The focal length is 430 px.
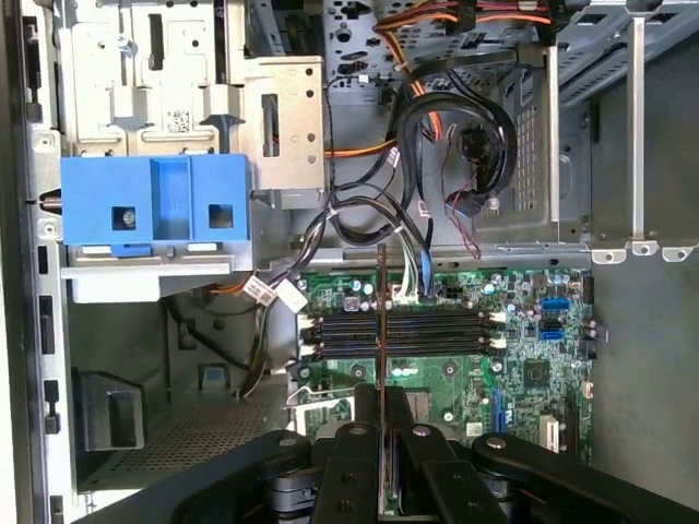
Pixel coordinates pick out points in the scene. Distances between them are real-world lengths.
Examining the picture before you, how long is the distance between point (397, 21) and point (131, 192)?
14.9 centimetres

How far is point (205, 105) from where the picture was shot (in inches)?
7.68

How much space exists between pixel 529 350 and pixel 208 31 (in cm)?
31.8

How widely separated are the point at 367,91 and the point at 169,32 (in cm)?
17.7

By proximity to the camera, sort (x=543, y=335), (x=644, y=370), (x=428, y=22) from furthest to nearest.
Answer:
(x=543, y=335) → (x=644, y=370) → (x=428, y=22)

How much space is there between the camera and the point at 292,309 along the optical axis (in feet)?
1.049

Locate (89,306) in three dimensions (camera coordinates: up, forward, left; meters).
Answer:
(-0.021, 0.228, 0.139)

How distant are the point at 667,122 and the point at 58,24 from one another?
1.113 feet

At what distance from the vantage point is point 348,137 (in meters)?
0.355

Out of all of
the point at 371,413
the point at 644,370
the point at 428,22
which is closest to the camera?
the point at 371,413

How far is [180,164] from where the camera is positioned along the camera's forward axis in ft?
0.632

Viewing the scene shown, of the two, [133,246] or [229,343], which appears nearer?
[133,246]

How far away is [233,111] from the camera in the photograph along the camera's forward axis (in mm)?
193

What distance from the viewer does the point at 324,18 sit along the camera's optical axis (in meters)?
0.238

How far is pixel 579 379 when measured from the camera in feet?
1.167

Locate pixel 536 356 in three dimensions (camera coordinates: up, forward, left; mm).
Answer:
(-74, 354, -154)

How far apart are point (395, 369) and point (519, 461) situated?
9.70 inches

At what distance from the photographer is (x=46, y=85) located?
19.1 cm

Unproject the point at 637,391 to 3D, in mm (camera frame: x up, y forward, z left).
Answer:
(-90, 308, -207)

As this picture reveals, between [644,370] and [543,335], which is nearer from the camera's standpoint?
[644,370]

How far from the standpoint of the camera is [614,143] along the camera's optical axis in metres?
0.321

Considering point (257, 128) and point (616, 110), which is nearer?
point (257, 128)

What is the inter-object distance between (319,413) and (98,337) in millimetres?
180
